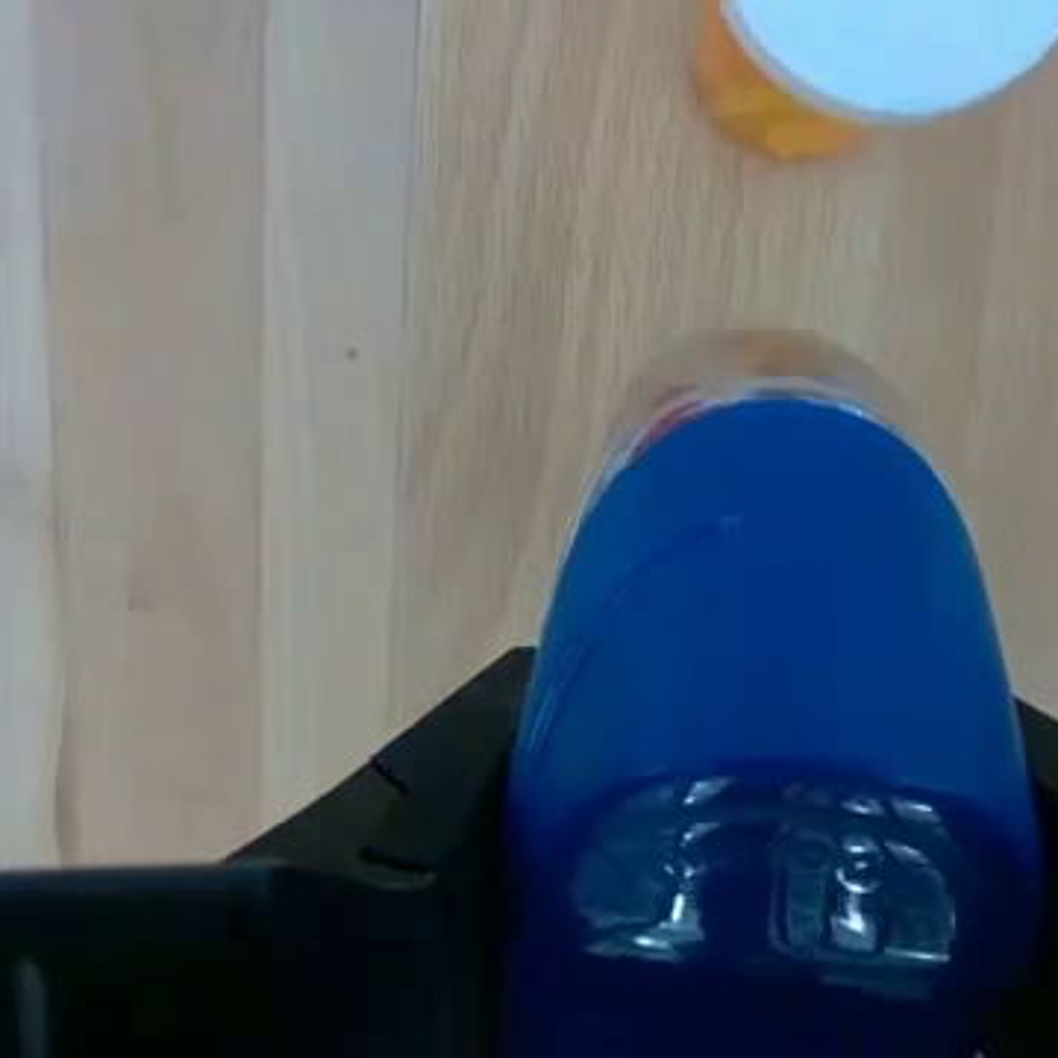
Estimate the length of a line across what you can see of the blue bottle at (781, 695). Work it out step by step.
Actual size ≈ 3.6 cm
Endpoints: (530, 695), (1009, 695)
Size in the image = 1009 - 530 = 479 px
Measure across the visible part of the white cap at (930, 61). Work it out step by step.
Actual size ≈ 3.2 cm
Endpoints: (756, 61), (1038, 61)
Size in the image = 1038 - 756 = 282 px
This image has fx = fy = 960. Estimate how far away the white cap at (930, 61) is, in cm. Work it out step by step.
Distance = focal length × actual size / size in the image = 960 × 3.2 / 282 = 10.9 cm
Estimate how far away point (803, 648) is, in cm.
6.5
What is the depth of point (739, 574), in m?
0.068
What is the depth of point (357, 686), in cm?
23.8
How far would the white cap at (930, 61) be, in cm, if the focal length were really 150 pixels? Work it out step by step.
Distance = focal length × actual size / size in the image = 150 × 3.2 / 282 = 1.7 cm
